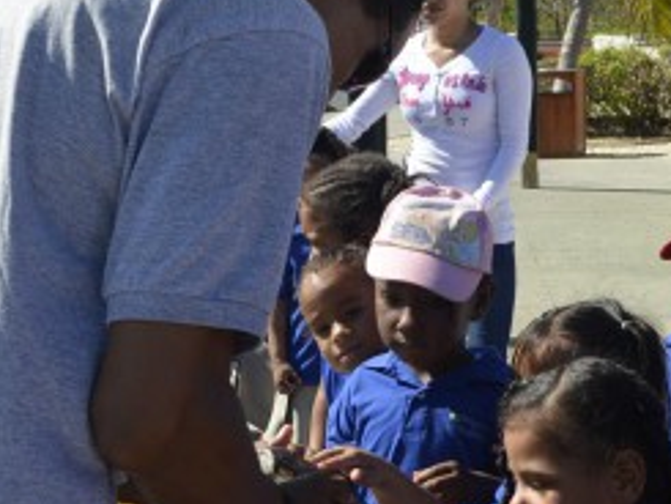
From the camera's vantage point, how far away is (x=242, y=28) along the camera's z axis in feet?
5.12

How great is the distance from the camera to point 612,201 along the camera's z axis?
14.1m

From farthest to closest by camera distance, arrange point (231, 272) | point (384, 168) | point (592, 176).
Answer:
point (592, 176), point (384, 168), point (231, 272)

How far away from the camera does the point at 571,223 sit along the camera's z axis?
1232cm

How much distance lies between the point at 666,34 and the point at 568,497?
24.1 metres

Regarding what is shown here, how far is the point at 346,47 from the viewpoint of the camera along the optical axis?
196 cm

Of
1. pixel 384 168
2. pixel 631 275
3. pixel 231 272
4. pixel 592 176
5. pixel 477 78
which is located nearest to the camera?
pixel 231 272

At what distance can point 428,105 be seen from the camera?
541cm

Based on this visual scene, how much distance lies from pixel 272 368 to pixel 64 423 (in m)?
3.05

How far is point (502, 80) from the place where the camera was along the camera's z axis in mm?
5305

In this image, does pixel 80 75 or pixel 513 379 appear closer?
pixel 80 75

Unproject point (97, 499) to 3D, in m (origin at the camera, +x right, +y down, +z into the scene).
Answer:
(-0.25, 0.26, 1.61)

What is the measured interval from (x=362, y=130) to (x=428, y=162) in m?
0.51

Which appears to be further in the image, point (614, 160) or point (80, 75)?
point (614, 160)

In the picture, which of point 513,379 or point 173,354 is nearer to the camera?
point 173,354

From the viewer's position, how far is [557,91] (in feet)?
65.0

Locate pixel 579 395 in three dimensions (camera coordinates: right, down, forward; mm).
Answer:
(398, 235, 2473)

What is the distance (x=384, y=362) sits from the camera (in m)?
3.13

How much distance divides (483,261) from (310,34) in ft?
5.26

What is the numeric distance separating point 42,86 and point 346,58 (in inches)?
20.0

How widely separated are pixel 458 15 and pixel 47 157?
3.96 meters

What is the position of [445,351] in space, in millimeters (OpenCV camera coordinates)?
(220, 201, 3052)

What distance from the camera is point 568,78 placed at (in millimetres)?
19704
